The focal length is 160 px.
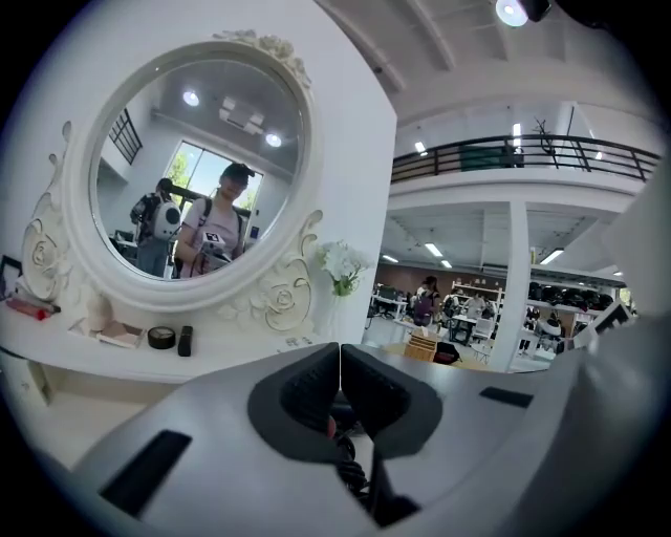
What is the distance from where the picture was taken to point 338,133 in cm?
40.4

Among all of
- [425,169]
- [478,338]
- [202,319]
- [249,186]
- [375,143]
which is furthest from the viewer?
[478,338]

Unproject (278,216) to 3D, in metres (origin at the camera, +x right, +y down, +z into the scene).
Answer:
(-0.131, -0.112, 0.330)

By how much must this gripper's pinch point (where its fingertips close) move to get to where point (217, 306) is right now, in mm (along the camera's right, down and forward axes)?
(-235, 22, 144)

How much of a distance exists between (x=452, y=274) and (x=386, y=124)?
5.539 metres

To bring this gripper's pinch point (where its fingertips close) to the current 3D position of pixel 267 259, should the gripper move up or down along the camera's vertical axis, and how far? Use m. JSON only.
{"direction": "up", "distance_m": 0.069}

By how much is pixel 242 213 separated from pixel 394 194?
3027 mm

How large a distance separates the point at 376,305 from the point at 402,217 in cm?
299.4

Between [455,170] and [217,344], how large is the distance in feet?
11.321

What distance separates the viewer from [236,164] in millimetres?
267

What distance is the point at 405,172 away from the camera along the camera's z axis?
9.167 feet

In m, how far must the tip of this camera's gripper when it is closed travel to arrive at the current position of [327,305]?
0.331

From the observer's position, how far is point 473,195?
1.805m

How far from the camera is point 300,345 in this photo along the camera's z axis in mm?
327

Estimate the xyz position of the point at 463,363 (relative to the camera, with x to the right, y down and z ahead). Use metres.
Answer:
(0.634, 0.483, 0.594)

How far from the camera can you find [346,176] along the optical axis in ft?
1.501

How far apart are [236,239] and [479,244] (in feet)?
15.735

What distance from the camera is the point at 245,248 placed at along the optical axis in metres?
0.296

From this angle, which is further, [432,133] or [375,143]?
[432,133]

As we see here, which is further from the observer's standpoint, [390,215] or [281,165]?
[390,215]

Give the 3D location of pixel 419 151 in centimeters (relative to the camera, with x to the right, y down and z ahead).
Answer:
(171.1, -240.3, 263.2)

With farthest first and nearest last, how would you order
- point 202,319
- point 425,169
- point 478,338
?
1. point 478,338
2. point 425,169
3. point 202,319

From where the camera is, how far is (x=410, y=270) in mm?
4762

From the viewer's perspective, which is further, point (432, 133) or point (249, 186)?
point (432, 133)

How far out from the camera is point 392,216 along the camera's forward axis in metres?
3.267

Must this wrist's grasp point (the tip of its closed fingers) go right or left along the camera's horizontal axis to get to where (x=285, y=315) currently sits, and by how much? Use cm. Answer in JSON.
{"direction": "left", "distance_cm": 12.9}

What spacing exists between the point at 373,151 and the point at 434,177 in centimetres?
242.8
